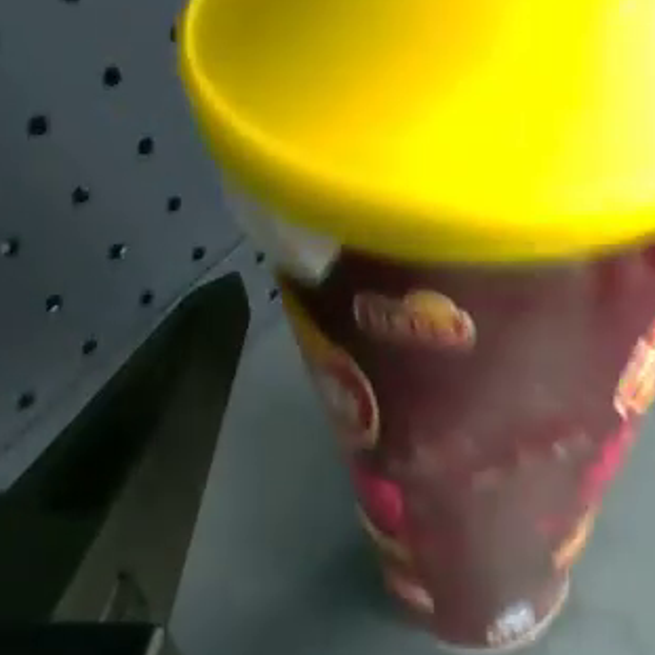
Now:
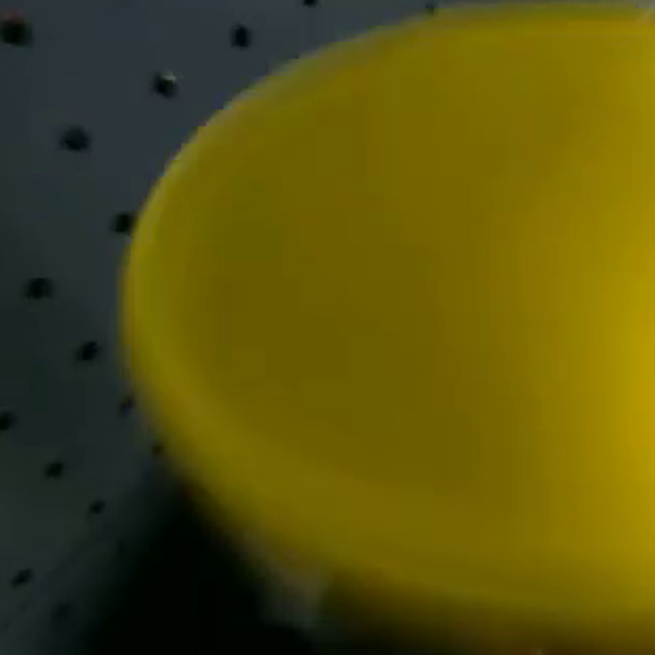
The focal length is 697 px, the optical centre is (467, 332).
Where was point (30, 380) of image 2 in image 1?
[74, 273]
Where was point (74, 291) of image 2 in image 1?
[107, 196]
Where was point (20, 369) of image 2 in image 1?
[65, 263]
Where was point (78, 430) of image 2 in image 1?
[113, 321]
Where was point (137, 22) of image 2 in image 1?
out of view
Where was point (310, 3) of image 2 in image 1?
out of view
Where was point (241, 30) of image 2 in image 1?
out of view
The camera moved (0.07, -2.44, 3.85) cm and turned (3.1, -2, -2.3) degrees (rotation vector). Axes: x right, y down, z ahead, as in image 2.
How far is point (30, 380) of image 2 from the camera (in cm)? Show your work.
Same point in image 1: (74, 273)
Lens distortion: small
Without the rotation = (74, 273) rotated by (-3.1, 2, 2.3) degrees = (109, 297)
Disparity in y = 297 - 380 = -83 px
Pixels from centre = 297 - 332 = -35 px
Depth = (focal length · move down - pixels from centre · move ahead) / disparity = (697 · (-2.44) - (-35) · 3.85) / (-83) = (-1700.68 - (-134.75)) / (-83) = -1565.93 / (-83) = 18.9 cm
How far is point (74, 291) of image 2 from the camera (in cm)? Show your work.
Same point in image 1: (107, 196)
Lens distortion: small
Without the rotation = (107, 196) rotated by (-3.1, 2, 2.3) degrees = (145, 223)
Disparity in x = 145 - 74 = 71 px
Pixels from centre = 145 - 467 = -322 px
Depth = (focal length · move right - pixels from centre · move ahead) / disparity = (697 · 0.07 - (-322) · 3.85) / 71 = (48.79 - (-1239.7)) / 71 = 1288.49 / 71 = 18.1 cm
